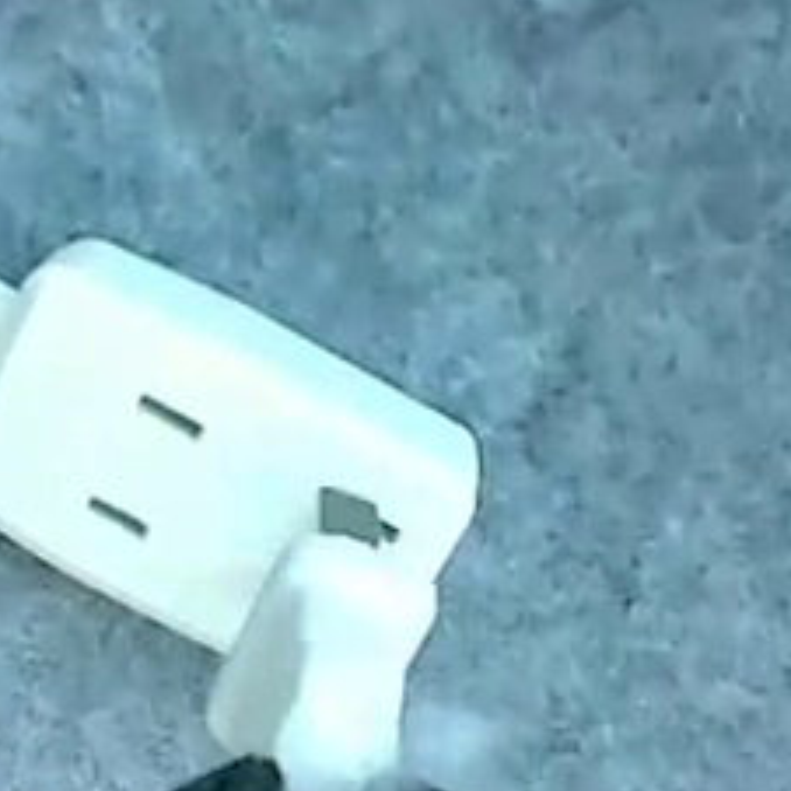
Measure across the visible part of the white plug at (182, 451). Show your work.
Actual size ≈ 3.2 cm
Opposite edges: (106, 594), (257, 314)
Apparent size = √((257 - 106)² + (594 - 314)²) = 318 px
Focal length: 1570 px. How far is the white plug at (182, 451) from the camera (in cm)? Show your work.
Distance from the camera = focal length × actual size / apparent size = 1570 × 3.2 / 318 = 15.8 cm
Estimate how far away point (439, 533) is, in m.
0.16
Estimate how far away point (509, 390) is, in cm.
16.7
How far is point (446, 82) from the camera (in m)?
0.16
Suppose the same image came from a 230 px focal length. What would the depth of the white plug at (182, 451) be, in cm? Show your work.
Distance from the camera = focal length × actual size / apparent size = 230 × 3.2 / 318 = 2.3 cm
